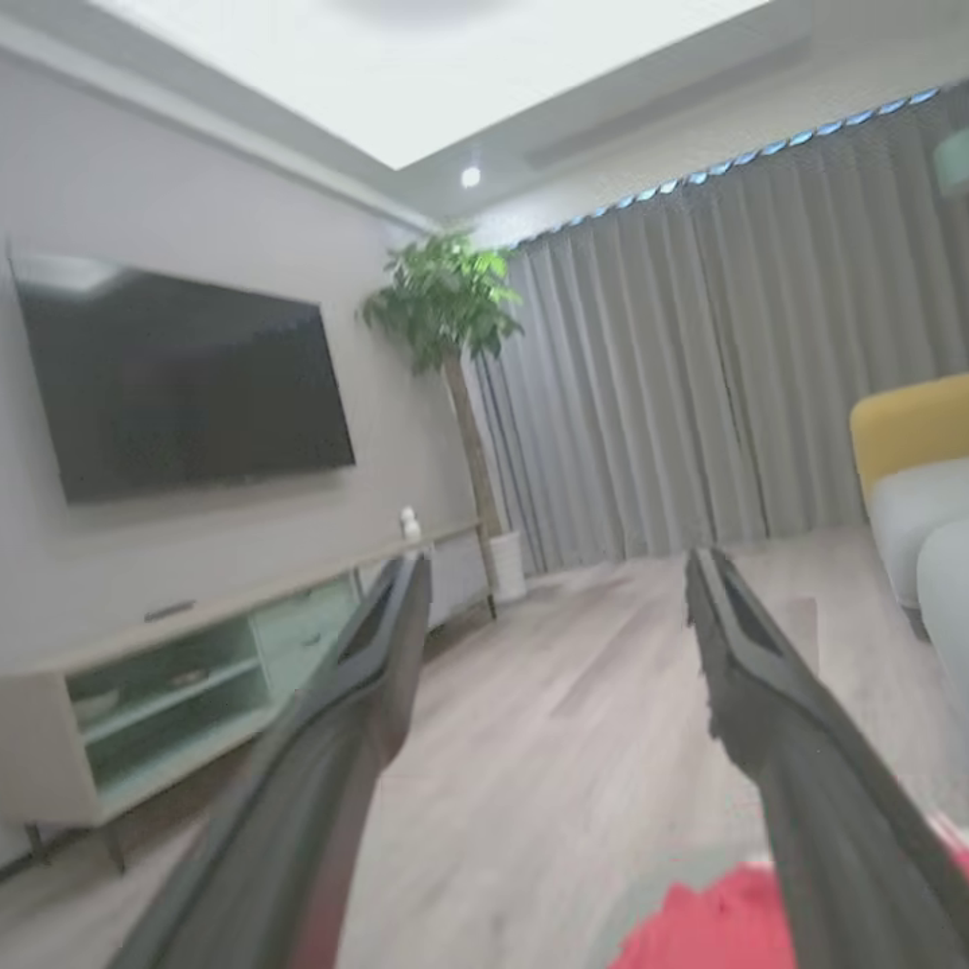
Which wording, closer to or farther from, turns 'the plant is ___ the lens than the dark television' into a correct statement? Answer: farther from
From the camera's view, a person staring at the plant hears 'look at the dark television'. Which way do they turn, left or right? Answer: left
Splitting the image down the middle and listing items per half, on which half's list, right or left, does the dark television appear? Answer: left
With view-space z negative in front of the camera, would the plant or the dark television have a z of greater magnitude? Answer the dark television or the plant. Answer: the plant
